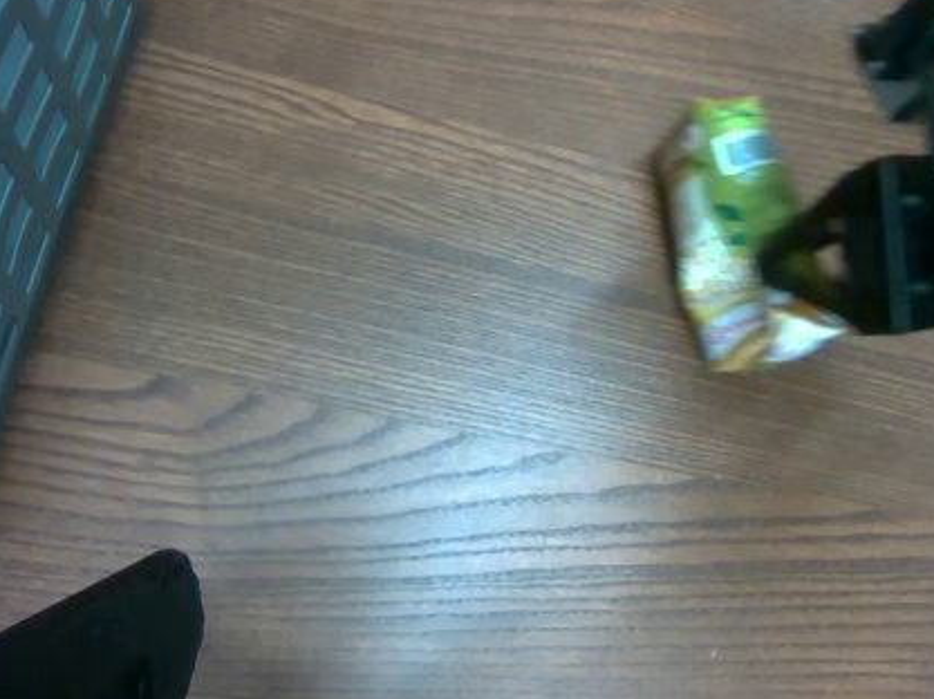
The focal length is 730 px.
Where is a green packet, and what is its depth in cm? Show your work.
Position in the image: (733, 202)
Edge pixels: (690, 107), (779, 361)
Span in pixels = sqrt((779 - 690)^2 + (361 - 107)^2) = 269 px
True span ≈ 14.0 cm
Depth = focal length * true span / span in pixels = 730 * 14.0 / 269 = 38.0 cm
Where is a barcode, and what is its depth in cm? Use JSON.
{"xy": [742, 146], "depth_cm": 36.8}
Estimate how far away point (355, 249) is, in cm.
35.0
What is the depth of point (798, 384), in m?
0.397
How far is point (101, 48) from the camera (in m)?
0.287
